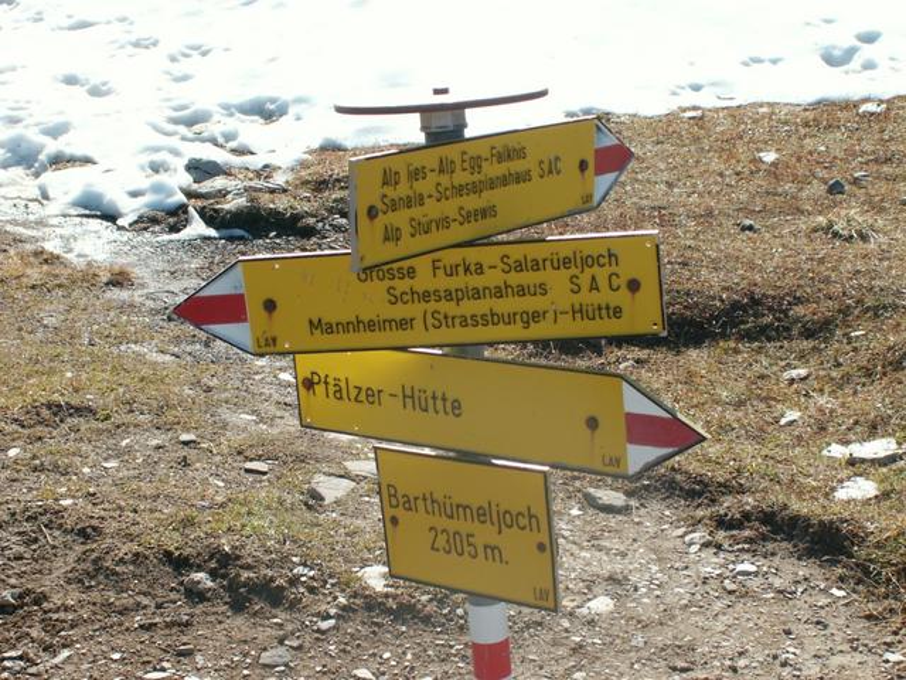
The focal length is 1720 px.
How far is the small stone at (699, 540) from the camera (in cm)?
520.6
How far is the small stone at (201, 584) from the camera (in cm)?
481.0
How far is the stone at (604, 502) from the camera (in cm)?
551.3
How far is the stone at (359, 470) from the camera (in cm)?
582.5
